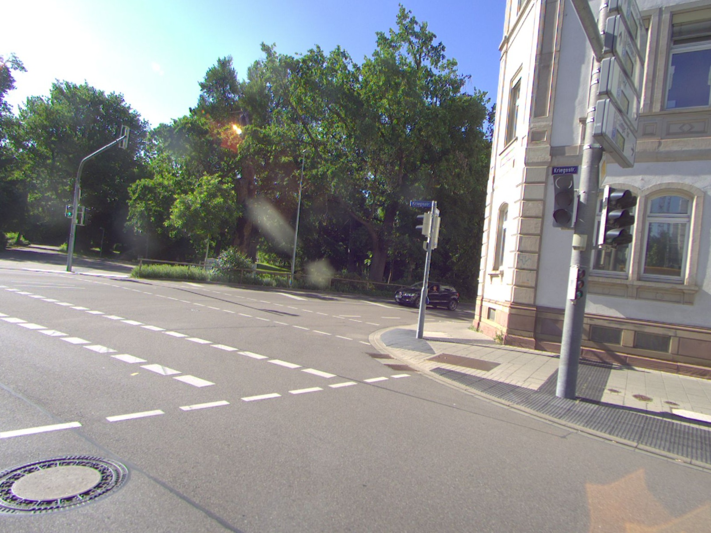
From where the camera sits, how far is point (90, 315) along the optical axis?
9.41m

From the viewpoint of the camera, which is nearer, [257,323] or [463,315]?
[257,323]

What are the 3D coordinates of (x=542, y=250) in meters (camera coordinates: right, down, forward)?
(4.67, -0.38, 10.78)

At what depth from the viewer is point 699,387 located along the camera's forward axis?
7901 millimetres

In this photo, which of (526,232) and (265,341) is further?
(526,232)

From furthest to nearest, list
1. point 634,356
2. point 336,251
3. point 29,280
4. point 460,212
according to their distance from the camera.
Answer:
point 336,251
point 460,212
point 29,280
point 634,356

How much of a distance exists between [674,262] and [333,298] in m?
15.9

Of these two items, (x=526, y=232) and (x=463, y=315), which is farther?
(x=463, y=315)

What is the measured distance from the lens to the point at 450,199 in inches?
1175

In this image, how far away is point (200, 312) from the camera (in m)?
11.8

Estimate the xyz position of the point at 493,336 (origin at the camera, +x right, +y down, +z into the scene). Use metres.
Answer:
(3.96, 1.94, 12.41)

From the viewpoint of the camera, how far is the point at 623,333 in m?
9.71

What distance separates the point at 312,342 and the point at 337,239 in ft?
230

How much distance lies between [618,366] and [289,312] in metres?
9.65

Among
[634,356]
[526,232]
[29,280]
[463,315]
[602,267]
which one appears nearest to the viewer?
[634,356]

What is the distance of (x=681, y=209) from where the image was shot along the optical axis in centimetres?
941

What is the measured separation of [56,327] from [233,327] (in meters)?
3.35

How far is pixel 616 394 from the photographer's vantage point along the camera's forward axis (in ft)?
22.9

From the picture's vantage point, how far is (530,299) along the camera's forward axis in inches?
423

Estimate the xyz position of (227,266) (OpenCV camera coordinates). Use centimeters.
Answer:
(-728, 0, 2528)

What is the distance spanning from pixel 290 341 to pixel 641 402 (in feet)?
20.6

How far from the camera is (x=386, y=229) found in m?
34.5

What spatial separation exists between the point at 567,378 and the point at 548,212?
5.35 metres
